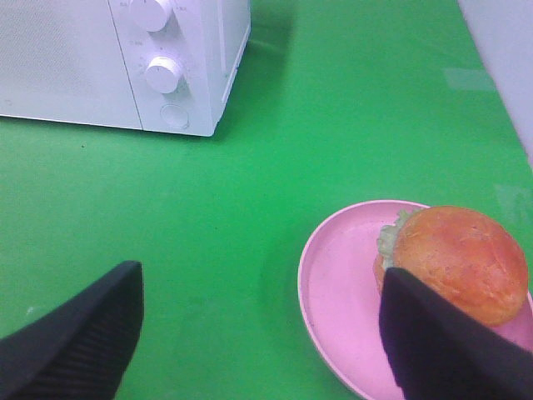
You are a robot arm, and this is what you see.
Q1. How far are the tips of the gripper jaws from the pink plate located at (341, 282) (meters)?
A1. 0.299 m

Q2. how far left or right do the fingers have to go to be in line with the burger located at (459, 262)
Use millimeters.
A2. 151 mm to the right

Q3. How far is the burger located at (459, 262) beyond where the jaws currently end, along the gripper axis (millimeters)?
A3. 175 mm

